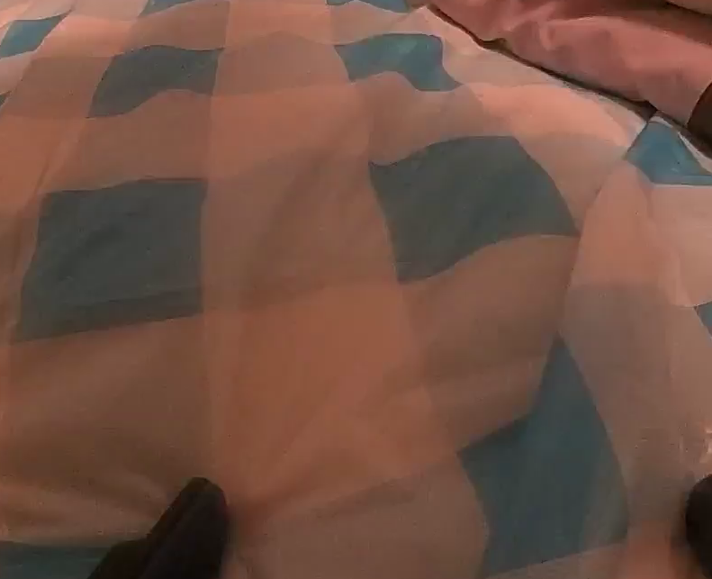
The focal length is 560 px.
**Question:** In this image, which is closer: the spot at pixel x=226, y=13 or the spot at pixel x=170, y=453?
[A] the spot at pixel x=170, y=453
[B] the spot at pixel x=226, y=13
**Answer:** A

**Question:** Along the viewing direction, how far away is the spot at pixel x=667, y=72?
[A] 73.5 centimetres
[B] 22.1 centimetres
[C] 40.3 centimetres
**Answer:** B

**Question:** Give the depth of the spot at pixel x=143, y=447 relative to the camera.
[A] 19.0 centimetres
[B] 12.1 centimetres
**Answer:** B

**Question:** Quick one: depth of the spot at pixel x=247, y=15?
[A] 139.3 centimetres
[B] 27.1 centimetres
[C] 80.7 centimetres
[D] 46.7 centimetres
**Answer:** B

